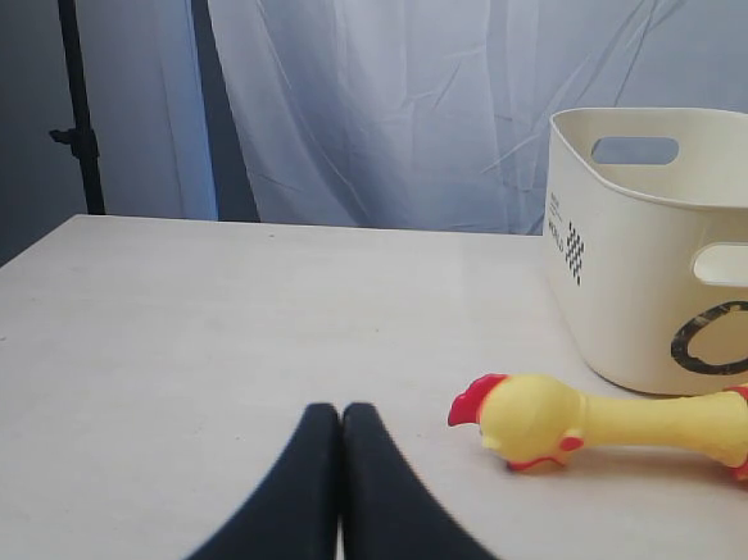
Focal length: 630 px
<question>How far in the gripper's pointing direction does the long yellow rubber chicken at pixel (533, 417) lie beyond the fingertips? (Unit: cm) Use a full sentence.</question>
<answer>In the pointing direction, the distance still to close between the jaws and the long yellow rubber chicken at pixel (533, 417) is 20.0 cm.</answer>
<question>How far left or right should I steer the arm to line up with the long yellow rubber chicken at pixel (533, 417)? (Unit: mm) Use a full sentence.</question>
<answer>Measured left/right from the fingertips, the long yellow rubber chicken at pixel (533, 417) sits 107 mm to the right.</answer>
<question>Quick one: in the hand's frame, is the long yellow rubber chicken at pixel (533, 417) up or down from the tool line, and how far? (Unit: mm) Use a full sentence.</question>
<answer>In the tool frame, the vertical correction needed to align with the long yellow rubber chicken at pixel (533, 417) is 123 mm down.</answer>
